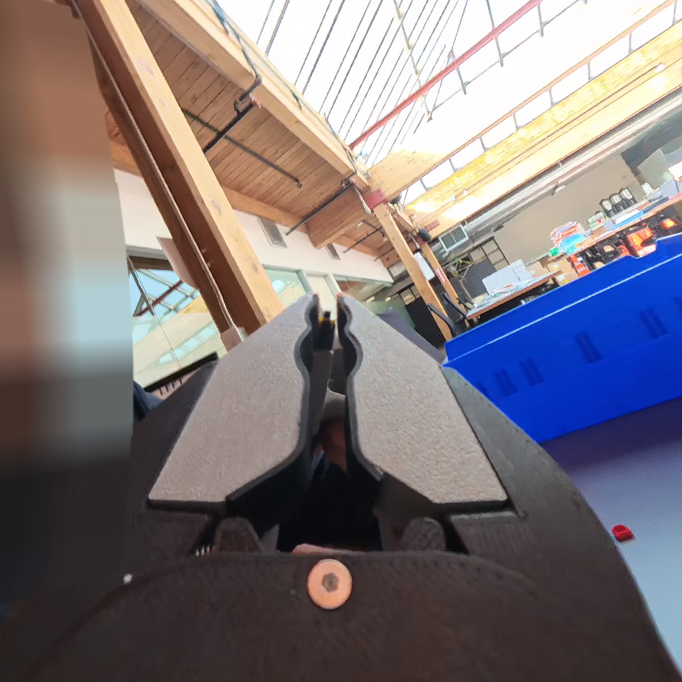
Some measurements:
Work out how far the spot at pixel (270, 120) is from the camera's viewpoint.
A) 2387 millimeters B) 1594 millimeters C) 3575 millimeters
C
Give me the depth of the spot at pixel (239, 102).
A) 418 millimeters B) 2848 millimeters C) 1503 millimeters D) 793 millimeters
B
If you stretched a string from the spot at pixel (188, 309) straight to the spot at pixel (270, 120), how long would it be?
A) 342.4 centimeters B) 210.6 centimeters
B
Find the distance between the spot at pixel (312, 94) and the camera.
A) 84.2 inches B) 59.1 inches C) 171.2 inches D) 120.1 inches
C
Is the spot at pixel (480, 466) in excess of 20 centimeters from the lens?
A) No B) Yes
A
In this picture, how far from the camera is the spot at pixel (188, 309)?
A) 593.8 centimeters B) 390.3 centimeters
B
